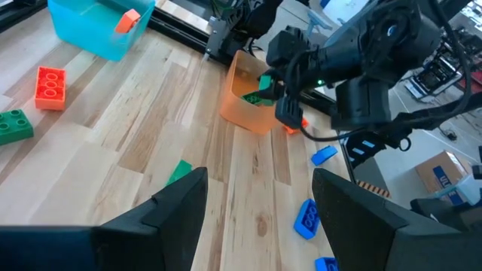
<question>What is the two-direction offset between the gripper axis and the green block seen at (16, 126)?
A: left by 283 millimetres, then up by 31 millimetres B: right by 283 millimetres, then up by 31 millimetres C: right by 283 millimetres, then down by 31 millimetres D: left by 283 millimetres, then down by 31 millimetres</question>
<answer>D</answer>
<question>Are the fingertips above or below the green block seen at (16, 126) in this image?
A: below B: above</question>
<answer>A</answer>
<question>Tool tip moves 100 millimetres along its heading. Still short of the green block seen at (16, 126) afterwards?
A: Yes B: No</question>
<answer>A</answer>
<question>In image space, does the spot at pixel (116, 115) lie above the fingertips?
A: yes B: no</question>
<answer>A</answer>
